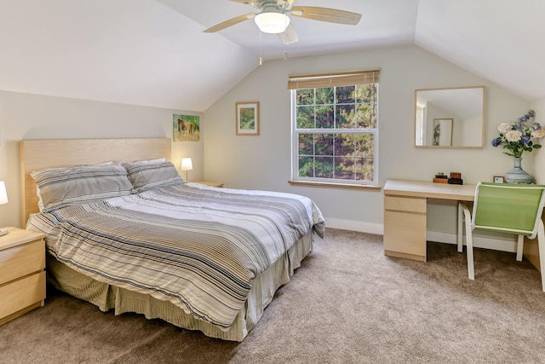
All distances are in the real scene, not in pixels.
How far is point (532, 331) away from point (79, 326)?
2.95 metres

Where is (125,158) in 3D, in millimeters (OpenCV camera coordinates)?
(-1649, -258, 3723)

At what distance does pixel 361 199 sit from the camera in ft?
13.8

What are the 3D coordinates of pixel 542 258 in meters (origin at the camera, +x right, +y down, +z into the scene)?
(2.18, 0.62, 2.68)

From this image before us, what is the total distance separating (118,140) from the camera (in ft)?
12.0

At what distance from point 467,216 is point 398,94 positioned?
1642 mm

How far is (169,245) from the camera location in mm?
2082

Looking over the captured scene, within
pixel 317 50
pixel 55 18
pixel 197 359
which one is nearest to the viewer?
pixel 197 359

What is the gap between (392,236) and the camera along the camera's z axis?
3.34 m

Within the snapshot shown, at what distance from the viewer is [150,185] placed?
11.6ft

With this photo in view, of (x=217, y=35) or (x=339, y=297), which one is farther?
(x=217, y=35)

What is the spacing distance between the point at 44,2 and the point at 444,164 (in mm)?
3891

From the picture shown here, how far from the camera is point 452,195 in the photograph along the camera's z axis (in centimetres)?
304

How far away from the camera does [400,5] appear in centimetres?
265

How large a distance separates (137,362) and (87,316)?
0.72 meters

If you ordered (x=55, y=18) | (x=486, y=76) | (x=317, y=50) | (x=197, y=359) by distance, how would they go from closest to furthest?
(x=197, y=359), (x=55, y=18), (x=486, y=76), (x=317, y=50)

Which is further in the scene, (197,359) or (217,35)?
(217,35)

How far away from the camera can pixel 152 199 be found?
3.19 m

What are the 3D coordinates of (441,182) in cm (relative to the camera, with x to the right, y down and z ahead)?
(185, 0, 364)

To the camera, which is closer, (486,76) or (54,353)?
(54,353)

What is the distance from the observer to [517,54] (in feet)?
7.77

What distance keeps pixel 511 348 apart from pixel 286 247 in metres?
1.52

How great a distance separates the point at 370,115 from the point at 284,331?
289 centimetres
